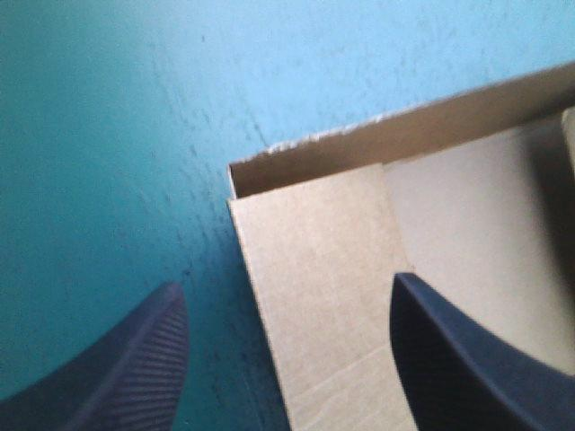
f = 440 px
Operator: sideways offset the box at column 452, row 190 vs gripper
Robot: It comes to 4.6 inches to the right.
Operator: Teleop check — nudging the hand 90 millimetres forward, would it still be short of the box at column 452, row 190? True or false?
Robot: true
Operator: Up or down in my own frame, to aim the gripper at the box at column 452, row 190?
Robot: The gripper should go down.
